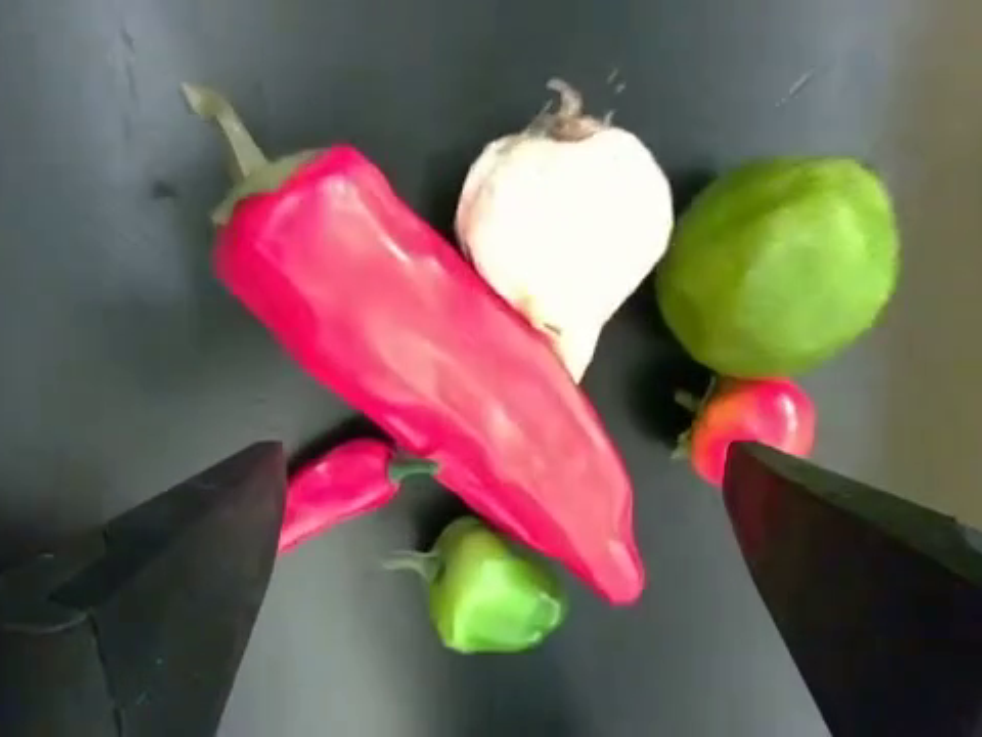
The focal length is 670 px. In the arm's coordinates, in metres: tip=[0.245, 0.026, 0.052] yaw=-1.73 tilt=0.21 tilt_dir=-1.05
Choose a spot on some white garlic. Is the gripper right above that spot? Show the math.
White garlic: pixel (571, 215)
Spot straight below the gripper: (487, 422)
Error right in the picture: about 0.015 m
Error up in the picture: about 0.042 m
Picture right, in the arm's axes = (cos(yaw), sin(yaw)) = (cos(-1.73), sin(-1.73)) = (-0.159, -0.987)
Picture up, in the arm's axes = (-sin(yaw), cos(yaw)) = (0.987, -0.159)
Move = error right * picture right + error up * picture up = 0.015 * (-0.159, -0.987) + 0.042 * (0.987, -0.159) = (0.039, -0.021) m
Goal = tip + move = (0.245, 0.026) + (0.039, -0.021) = (0.284, 0.005) m
Distance to move = sqrt(0.039^2 + (-0.021)^2) = 0.044 m
Lined up (within 0.02 m)? 0.044 >= 0.02, so no
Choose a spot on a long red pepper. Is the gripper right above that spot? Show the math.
Long red pepper: pixel (422, 359)
Spot straight below the gripper: (487, 422)
Error right in the picture: about -0.013 m
Error up in the picture: about 0.014 m
Picture right, in the arm's axes = (cos(yaw), sin(yaw)) = (cos(-1.73), sin(-1.73)) = (-0.159, -0.987)
Picture up, in the arm's axes = (-sin(yaw), cos(yaw)) = (0.987, -0.159)
Move = error right * picture right + error up * picture up = -0.013 * (-0.159, -0.987) + 0.014 * (0.987, -0.159) = (0.016, 0.011) m
Goal = tip + move = (0.245, 0.026) + (0.016, 0.011) = (0.261, 0.037) m
Distance to move = sqrt(0.016^2 + 0.011^2) = 0.019 m
Lined up (within 0.02 m)? 0.019 < 0.02, so yes
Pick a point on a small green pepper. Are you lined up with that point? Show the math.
Small green pepper: pixel (489, 586)
Spot straight below the gripper: (487, 422)
Error right in the picture: about 0.002 m
Error up in the picture: about -0.042 m
Picture right, in the arm's axes = (cos(yaw), sin(yaw)) = (cos(-1.73), sin(-1.73)) = (-0.159, -0.987)
Picture up, in the arm's axes = (-sin(yaw), cos(yaw)) = (0.987, -0.159)
Move = error right * picture right + error up * picture up = 0.002 * (-0.159, -0.987) + (-0.042) * (0.987, -0.159) = (-0.042, 0.005) m
Goal = tip + move = (0.245, 0.026) + (-0.042, 0.005) = (0.203, 0.031) m
Distance to move = sqrt((-0.042)^2 + 0.005^2) = 0.042 m
Lined up (within 0.02 m)? 0.042 >= 0.02, so no
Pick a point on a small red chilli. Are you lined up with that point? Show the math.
Small red chilli: pixel (338, 490)
Spot straight below the gripper: (487, 422)
Error right in the picture: about -0.031 m
Error up in the picture: about -0.019 m
Picture right, in the arm's axes = (cos(yaw), sin(yaw)) = (cos(-1.73), sin(-1.73)) = (-0.159, -0.987)
Picture up, in the arm's axes = (-sin(yaw), cos(yaw)) = (0.987, -0.159)
Move = error right * picture right + error up * picture up = -0.031 * (-0.159, -0.987) + (-0.019) * (0.987, -0.159) = (-0.014, 0.034) m
Goal = tip + move = (0.245, 0.026) + (-0.014, 0.034) = (0.231, 0.060) m
Distance to move = sqrt((-0.014)^2 + 0.034^2) = 0.037 m
Lined up (within 0.02 m)? 0.037 >= 0.02, so no
